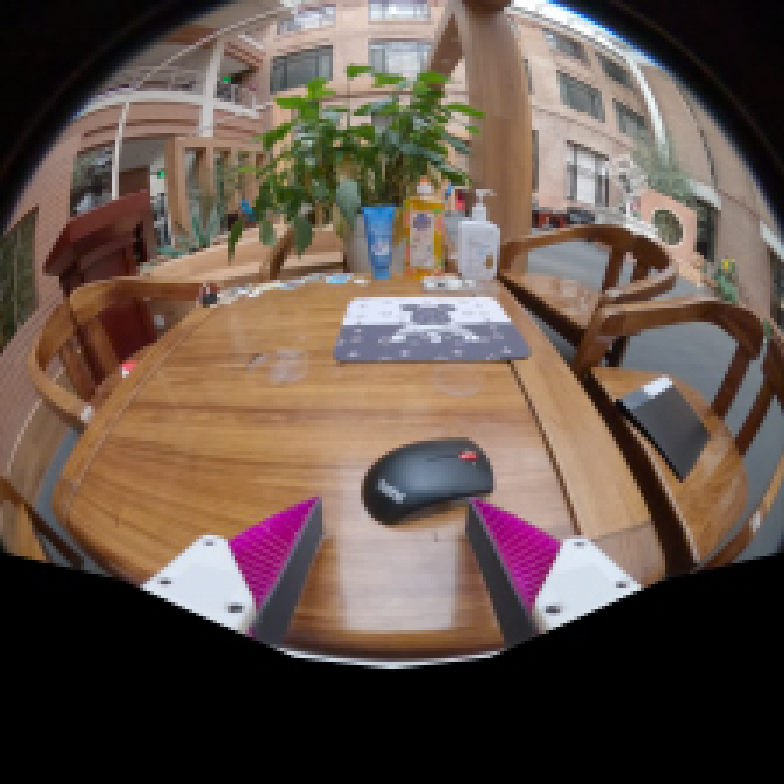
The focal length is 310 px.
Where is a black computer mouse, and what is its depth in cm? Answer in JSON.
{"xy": [428, 477], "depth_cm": 20.2}
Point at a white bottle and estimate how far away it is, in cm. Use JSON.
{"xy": [474, 250], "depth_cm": 56.5}
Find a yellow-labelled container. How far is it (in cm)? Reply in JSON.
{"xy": [425, 236], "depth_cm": 55.2}
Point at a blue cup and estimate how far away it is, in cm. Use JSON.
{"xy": [379, 239], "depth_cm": 57.0}
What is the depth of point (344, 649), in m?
0.128
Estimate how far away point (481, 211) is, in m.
0.528
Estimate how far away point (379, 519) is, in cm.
20.1
